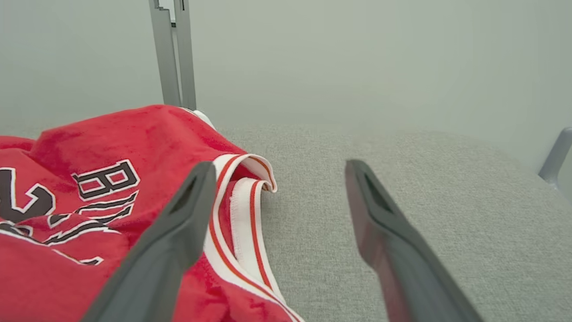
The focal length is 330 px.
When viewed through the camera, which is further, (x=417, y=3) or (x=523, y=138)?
(x=523, y=138)

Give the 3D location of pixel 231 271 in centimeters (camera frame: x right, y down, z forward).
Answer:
(-3.6, 7.3, 21.9)

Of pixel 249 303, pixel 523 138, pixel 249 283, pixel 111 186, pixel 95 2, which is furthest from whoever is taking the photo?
pixel 523 138

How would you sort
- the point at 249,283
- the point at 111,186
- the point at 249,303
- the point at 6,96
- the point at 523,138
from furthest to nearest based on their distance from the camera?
1. the point at 523,138
2. the point at 6,96
3. the point at 111,186
4. the point at 249,283
5. the point at 249,303

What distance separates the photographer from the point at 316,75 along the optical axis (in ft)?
2.42

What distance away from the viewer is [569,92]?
0.80 m

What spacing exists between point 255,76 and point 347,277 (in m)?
0.57

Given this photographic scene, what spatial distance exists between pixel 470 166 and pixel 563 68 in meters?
0.60

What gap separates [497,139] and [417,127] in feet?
0.71

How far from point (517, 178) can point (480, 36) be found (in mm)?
456

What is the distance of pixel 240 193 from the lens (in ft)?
0.80

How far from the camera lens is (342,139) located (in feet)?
1.41

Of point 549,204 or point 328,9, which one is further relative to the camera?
point 328,9

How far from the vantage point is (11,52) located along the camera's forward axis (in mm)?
667

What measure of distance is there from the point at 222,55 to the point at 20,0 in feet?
1.41

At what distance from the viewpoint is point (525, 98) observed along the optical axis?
2.626ft

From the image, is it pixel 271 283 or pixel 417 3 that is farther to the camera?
pixel 417 3

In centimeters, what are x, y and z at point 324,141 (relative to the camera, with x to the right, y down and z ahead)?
(4.8, -2.4, 41.7)

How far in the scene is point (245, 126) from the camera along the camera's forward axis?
0.44 meters

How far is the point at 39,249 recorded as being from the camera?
0.580ft

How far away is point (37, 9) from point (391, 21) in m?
0.75

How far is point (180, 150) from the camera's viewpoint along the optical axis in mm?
247

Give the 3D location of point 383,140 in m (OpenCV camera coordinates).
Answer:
(0.128, -0.027, 0.438)
